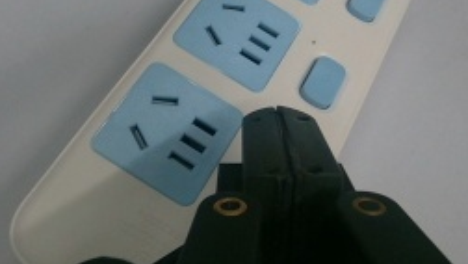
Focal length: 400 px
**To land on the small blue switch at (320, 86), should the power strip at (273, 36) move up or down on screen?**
Down.

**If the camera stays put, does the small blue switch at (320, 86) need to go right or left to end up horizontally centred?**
Left.

